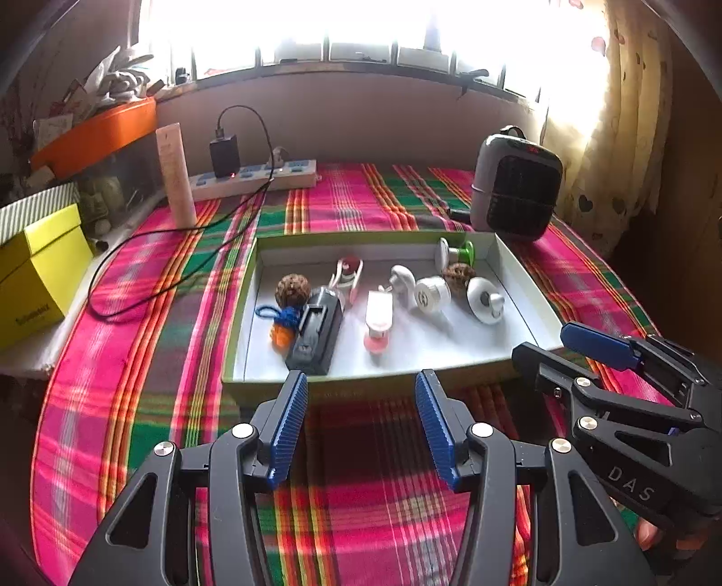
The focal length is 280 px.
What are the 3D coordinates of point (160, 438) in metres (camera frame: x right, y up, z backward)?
(-0.136, -0.090, -0.136)

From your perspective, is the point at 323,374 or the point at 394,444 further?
the point at 323,374

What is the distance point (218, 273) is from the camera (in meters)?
0.251

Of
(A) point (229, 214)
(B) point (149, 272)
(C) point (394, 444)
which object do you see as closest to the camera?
(C) point (394, 444)

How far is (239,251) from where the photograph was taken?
27.6cm

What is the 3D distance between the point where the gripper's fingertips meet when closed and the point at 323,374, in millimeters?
49

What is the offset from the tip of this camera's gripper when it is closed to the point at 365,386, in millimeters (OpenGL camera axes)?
(3, -10, -20)

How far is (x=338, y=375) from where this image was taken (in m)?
0.182

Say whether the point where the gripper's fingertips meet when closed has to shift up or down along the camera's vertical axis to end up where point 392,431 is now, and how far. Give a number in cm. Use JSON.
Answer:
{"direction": "down", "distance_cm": 4.2}

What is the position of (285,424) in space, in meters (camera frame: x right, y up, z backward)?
(-0.025, -0.039, -0.083)

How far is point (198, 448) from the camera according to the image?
0.068 meters

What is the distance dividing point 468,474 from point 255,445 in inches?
2.42

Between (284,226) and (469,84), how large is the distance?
0.540 meters

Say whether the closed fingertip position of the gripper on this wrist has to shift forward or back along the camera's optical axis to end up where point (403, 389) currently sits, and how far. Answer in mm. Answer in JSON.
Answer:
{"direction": "forward", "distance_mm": 30}

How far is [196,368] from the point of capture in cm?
17.8

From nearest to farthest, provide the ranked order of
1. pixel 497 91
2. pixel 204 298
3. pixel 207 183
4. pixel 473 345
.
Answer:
pixel 473 345 → pixel 204 298 → pixel 207 183 → pixel 497 91

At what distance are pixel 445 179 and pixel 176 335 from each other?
0.498 metres

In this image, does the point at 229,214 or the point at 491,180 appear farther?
the point at 229,214

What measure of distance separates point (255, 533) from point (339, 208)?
1.171 feet

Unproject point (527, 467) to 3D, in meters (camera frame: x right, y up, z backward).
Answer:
(0.048, -0.047, -0.060)

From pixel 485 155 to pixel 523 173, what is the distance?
49 mm

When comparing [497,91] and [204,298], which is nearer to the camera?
[204,298]

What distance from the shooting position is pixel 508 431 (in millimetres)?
155

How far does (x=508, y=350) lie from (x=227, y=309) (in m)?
0.237

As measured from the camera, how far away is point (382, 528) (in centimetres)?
11.5

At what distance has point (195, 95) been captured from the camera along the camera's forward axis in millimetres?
362

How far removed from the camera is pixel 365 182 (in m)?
0.428
